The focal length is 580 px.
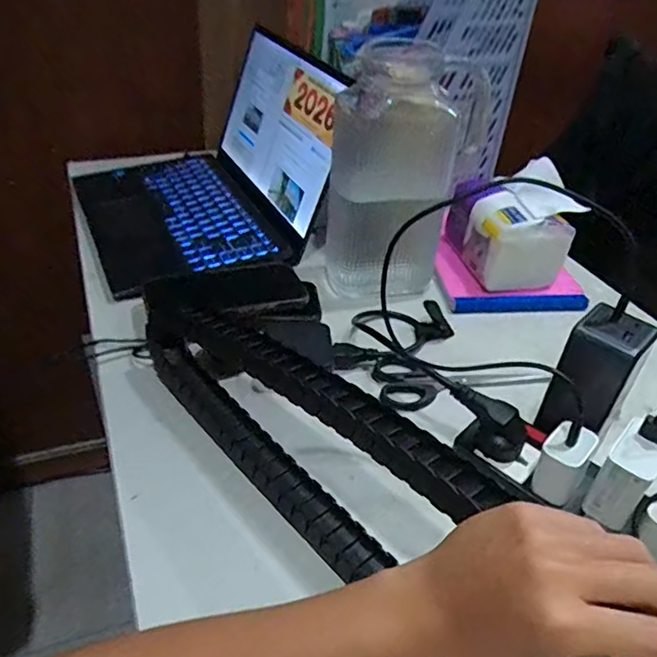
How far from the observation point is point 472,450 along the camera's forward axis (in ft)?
1.495

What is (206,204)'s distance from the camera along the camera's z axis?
814 mm

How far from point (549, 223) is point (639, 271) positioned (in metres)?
0.405

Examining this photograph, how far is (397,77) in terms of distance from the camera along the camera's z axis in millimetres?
585

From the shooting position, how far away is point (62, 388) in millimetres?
1212

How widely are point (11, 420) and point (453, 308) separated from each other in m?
1.018

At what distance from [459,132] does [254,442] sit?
37.5cm

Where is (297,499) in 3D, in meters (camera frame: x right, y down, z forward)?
(-0.023, 0.127, 0.432)

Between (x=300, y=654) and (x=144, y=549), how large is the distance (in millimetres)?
182

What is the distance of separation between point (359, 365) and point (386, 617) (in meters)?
0.304

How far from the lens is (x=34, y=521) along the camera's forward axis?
130.5 cm

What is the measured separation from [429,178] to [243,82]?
413mm

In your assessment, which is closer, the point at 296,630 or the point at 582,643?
the point at 582,643

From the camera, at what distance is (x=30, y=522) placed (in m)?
1.301

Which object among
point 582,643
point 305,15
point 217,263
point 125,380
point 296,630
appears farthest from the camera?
point 305,15

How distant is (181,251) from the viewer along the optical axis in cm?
70.7

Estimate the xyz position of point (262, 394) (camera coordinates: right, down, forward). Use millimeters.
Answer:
(-61, 61, 538)

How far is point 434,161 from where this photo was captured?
24.00 inches

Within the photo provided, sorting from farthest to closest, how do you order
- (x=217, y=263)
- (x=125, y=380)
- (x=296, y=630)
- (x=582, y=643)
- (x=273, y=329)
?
(x=217, y=263) → (x=273, y=329) → (x=125, y=380) → (x=296, y=630) → (x=582, y=643)

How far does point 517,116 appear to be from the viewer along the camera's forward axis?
1206 millimetres

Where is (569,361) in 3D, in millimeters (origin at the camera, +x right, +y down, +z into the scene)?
(187, 26, 451)

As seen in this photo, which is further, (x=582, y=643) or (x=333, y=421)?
(x=333, y=421)
